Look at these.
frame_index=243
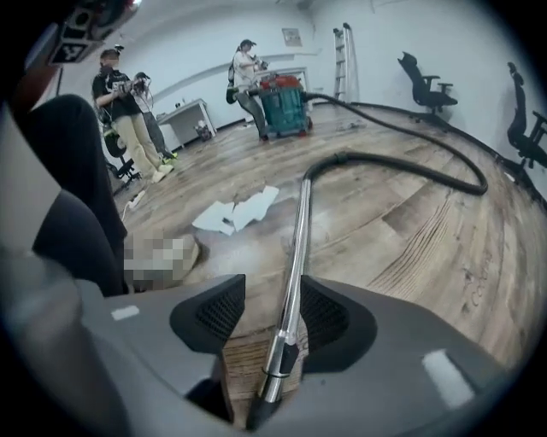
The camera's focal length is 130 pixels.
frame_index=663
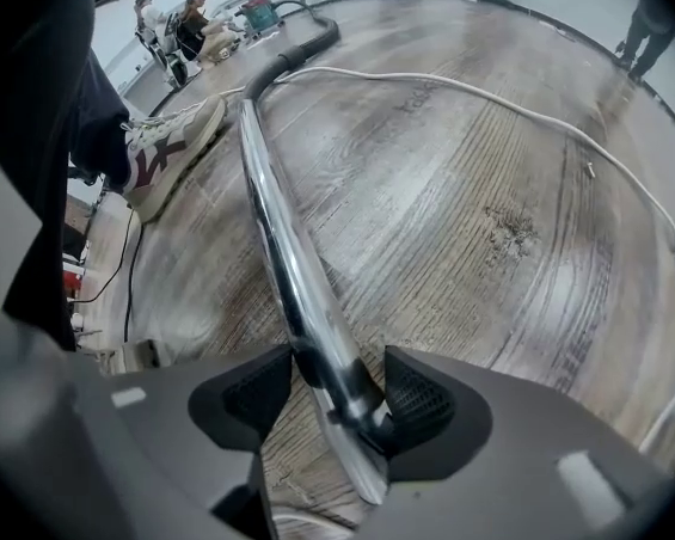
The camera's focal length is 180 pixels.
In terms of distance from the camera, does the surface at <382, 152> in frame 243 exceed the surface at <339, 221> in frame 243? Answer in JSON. {"answer": true}
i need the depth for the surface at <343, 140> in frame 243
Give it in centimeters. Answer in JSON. {"answer_cm": 63.1}
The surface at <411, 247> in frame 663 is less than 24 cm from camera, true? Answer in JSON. {"answer": true}
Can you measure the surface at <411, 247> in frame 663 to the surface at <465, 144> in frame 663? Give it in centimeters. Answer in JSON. {"answer_cm": 11.5}
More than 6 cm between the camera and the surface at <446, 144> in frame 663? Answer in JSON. {"answer": true}
